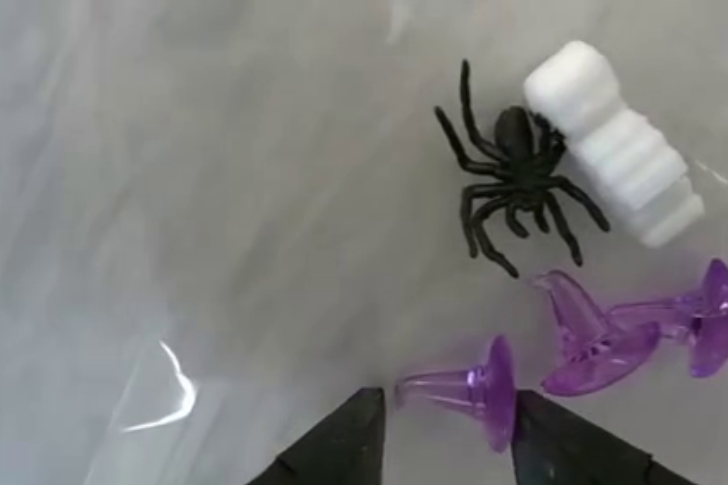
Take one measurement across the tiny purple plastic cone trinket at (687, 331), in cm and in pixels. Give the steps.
Physical size ≈ 1.7 cm
Endpoints: (672, 298), (709, 376)
Size in pixels = sqrt((709 - 672)^2 + (376 - 298)^2) = 86 px
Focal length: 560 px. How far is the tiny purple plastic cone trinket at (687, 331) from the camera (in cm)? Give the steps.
Depth = focal length * physical size / size in pixels = 560 * 1.7 / 86 = 11.1 cm
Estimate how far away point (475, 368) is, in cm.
10.8
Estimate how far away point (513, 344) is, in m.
0.108
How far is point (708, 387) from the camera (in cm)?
12.6
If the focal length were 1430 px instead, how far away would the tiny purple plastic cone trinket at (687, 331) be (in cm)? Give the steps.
Depth = focal length * physical size / size in pixels = 1430 * 1.7 / 86 = 28.3 cm
